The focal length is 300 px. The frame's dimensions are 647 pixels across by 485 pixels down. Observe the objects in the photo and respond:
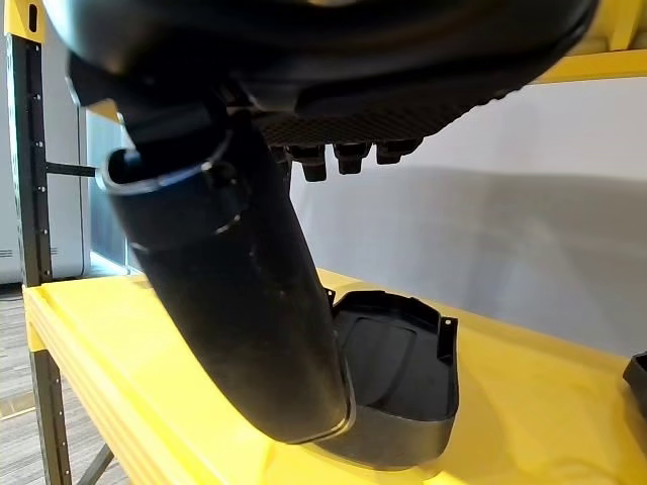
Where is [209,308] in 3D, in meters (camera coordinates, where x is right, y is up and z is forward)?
(-0.023, -0.012, 0.063)

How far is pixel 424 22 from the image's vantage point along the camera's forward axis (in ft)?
0.141

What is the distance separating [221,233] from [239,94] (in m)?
0.025

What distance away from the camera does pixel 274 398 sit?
7.8cm

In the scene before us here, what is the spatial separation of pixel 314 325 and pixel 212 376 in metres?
0.028

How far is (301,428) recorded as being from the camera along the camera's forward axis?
3.44 inches

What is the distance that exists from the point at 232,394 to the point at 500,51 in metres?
0.087

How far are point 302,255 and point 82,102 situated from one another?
49mm

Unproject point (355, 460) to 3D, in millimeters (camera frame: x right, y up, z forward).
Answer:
(19, -117, 170)

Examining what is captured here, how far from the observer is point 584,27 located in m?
0.046

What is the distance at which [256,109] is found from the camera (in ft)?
0.190

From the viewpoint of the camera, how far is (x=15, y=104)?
0.473 meters

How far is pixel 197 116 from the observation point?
5.3 cm

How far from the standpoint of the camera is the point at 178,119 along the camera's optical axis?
0.174ft

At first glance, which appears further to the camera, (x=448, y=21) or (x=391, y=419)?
(x=391, y=419)

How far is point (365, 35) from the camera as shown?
0.149ft

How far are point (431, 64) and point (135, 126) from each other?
5.1 cm

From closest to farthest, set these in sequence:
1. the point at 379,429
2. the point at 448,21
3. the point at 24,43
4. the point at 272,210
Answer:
the point at 448,21
the point at 272,210
the point at 379,429
the point at 24,43

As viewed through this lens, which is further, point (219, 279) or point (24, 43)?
point (24, 43)

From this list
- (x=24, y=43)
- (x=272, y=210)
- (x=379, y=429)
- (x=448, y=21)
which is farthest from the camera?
(x=24, y=43)

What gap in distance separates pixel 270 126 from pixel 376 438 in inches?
6.43

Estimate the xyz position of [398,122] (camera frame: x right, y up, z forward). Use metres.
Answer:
(0.017, 0.028, 0.068)

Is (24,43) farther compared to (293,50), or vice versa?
(24,43)
